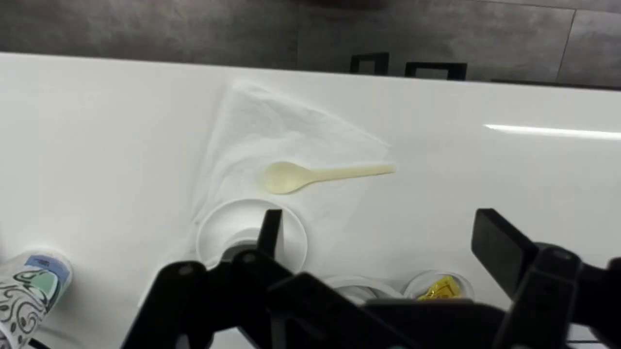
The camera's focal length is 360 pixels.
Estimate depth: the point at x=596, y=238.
17.4 in
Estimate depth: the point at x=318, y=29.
46.1 in
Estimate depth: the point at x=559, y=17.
46.9 in
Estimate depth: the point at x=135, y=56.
46.1 in
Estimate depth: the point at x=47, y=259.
15.0 in
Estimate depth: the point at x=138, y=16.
44.6 in
